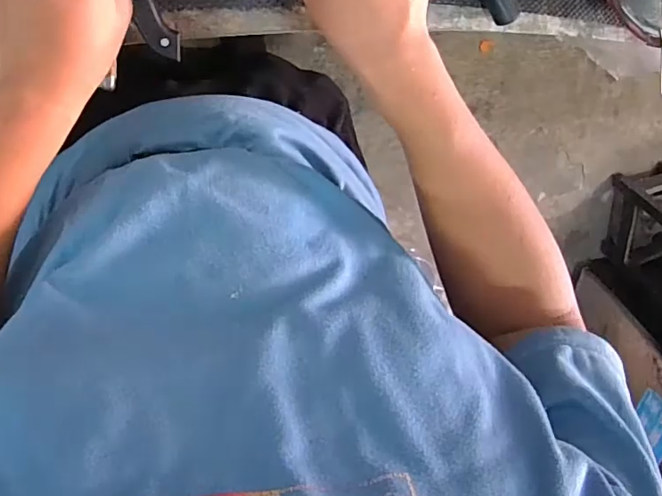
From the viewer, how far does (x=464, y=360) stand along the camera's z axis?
0.264m

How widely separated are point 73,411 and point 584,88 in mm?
1699

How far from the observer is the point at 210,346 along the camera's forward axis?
0.756 feet

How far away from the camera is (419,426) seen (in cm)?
21.7

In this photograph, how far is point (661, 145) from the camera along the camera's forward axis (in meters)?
1.790

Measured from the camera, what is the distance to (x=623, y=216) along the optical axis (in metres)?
1.734

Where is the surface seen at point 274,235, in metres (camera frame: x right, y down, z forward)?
(-0.030, -0.007, 0.292)

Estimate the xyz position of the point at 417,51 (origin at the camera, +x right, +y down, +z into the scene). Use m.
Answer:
(0.057, -0.113, 0.312)

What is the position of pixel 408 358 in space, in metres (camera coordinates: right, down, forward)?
(0.037, 0.049, 0.247)

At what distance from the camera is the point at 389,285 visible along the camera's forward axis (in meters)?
0.297

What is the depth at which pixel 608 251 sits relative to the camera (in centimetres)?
181.0

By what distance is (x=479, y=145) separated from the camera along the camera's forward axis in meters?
0.330

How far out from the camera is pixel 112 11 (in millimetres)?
262

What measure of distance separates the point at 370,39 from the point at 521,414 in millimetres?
215
